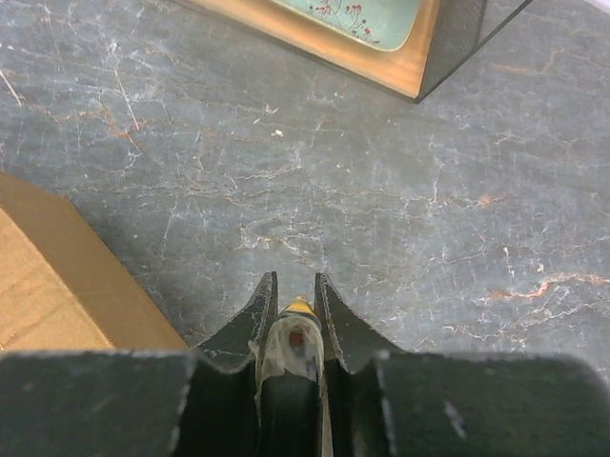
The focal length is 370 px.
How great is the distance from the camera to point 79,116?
306mm

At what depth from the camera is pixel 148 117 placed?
0.32 m

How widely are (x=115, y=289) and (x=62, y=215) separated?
6.5 centimetres

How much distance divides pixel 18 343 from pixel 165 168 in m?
0.19

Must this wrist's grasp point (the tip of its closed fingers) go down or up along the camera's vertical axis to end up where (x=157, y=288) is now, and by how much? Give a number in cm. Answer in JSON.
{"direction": "down", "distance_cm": 2.7}

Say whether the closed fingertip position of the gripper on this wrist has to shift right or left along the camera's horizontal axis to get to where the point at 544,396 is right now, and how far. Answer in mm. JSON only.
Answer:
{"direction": "right", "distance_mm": 23}

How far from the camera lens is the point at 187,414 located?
0.120 ft

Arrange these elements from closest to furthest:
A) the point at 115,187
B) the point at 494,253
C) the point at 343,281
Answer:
the point at 115,187, the point at 343,281, the point at 494,253

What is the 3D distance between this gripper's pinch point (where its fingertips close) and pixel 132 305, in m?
0.14

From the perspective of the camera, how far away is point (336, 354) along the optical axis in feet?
0.24

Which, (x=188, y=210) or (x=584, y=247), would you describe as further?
(x=584, y=247)

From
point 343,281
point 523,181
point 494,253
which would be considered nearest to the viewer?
point 343,281

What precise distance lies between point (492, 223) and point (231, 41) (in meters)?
0.32

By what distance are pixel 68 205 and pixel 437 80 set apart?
34.0 cm

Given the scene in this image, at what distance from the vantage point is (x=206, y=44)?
1.135ft

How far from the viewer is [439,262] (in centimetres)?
37.1

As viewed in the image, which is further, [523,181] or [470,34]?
[523,181]

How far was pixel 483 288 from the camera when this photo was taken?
1.243 feet

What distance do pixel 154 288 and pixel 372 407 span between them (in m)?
0.29

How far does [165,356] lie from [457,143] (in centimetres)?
42.2

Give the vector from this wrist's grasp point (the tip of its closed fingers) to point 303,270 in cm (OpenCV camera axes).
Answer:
(0.2, 1.6, 18.4)

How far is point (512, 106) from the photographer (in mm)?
432

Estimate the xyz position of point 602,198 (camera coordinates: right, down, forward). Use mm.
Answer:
(361, -37, 444)

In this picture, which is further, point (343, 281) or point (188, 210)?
point (343, 281)

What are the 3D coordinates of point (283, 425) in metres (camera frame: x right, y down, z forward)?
(-0.004, 0.039, 0.073)

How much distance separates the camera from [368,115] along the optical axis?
14.88 inches

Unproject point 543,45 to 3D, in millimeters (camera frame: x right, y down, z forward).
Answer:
(302, -232, 463)
